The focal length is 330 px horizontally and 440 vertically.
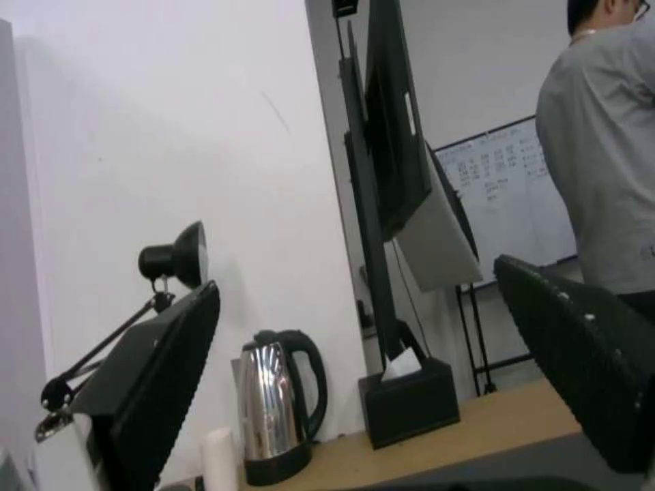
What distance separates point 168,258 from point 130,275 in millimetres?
312

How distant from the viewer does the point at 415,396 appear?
720 millimetres

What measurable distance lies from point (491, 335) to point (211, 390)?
2857mm

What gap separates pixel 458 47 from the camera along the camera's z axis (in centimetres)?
303.8

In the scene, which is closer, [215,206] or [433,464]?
[433,464]

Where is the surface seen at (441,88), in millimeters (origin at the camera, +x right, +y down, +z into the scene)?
(1045, -1112, 3035)

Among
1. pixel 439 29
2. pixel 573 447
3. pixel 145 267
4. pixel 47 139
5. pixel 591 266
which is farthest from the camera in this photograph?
pixel 439 29

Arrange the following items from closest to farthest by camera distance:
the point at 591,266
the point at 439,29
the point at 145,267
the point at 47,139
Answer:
the point at 145,267, the point at 47,139, the point at 591,266, the point at 439,29

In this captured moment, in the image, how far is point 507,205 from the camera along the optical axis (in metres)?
2.643

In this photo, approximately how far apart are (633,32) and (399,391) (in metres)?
1.075

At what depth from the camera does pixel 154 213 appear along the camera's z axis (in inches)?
34.95

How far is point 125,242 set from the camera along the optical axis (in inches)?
34.90

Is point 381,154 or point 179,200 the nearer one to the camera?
point 179,200

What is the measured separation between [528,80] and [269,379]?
321.7 centimetres

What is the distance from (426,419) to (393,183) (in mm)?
467

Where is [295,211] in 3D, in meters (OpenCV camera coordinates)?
(-0.086, -0.075, 0.867)

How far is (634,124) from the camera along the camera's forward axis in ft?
3.288

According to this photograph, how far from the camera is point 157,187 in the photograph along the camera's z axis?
892mm

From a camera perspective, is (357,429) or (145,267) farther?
(357,429)

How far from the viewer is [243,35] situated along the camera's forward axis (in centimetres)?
90.9

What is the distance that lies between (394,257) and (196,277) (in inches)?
98.88

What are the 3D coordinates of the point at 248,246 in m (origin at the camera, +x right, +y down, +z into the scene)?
(-0.208, -0.006, 0.868)

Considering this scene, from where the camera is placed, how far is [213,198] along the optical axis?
0.882 meters
